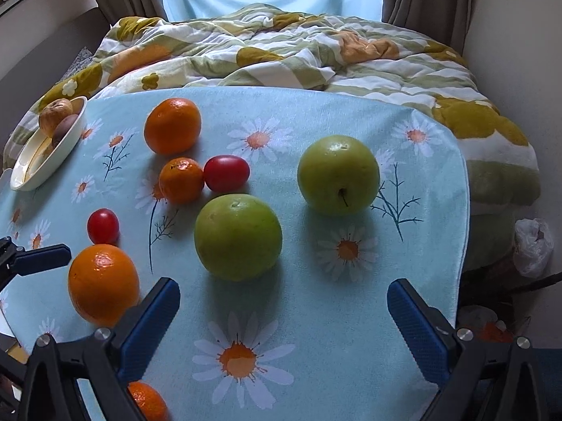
Which horizontal direction in the camera image points from the small orange fruit seen at x=172, y=126 toward the apple seen at x=337, y=172: right or left?
Right.
Going left to right through the image, is the green fruit seen at x=237, y=229 the first of the green fruit seen at x=237, y=229 and the apple seen at x=337, y=172 you would count?
Yes.
With focus locked on the small orange fruit seen at x=172, y=126, does the green fruit seen at x=237, y=229 sit in front of the focus or behind the focus?
In front of the focus.
If they were matching objects, which would take up fewer pixels in this wrist-camera shot, the green fruit seen at x=237, y=229 or the small orange fruit seen at x=172, y=126?
The small orange fruit.
